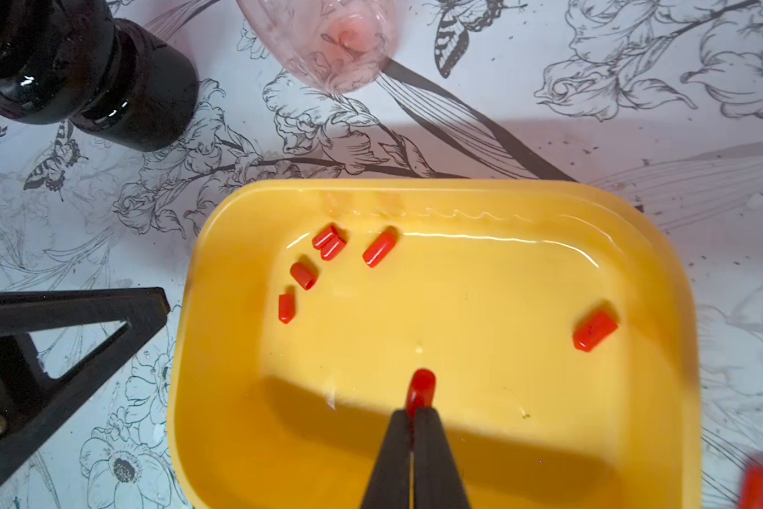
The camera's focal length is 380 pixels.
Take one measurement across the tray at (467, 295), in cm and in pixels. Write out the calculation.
Actual size ≈ 24.7 cm
Edges: (173, 368), (698, 368)
Size in pixels = 698 − 173 = 525 px
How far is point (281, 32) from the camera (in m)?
0.214
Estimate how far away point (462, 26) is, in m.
0.258
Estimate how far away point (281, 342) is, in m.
0.259
